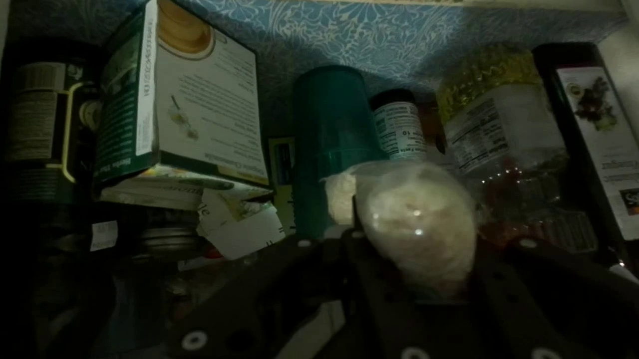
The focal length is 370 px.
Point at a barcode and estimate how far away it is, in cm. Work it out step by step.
Location: (38, 76)
Endpoints: (14, 77), (63, 76)
Size in the image = √((63 − 14)² + (77 − 76)²) = 49 px
True size ≈ 2.8 cm
Depth = focal length × true size / size in the image = 370 × 2.8 / 49 = 21.1 cm
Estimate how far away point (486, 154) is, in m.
0.291
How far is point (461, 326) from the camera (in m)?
0.088
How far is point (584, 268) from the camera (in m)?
0.108
